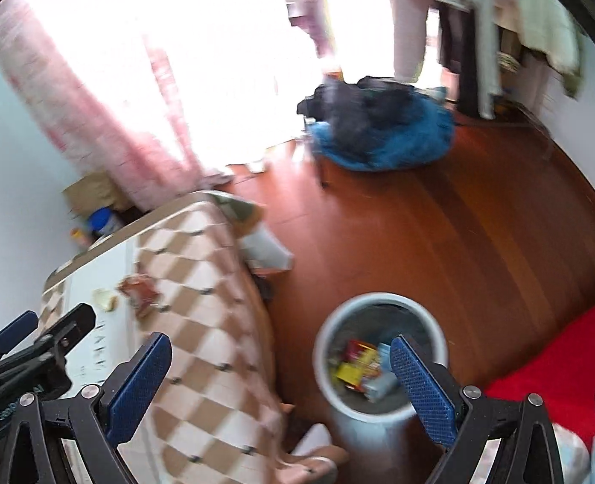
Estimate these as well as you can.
- depth reading for the white bin seen at [325, 341]: 45.8 cm
- d(the white bin seen at [325, 341], the point at [234, 43]): 94.9 cm
- the point at [480, 276] depth value: 71.4 cm
- the point at [116, 234] compared to the point at [123, 162], nearer: the point at [116, 234]
- the point at [342, 174] depth estimate: 104.1 cm
- camera range to the point at [259, 469]: 23.5 cm
- point-to-point distance the point at [116, 234]–the point at [480, 276]: 104.5 cm
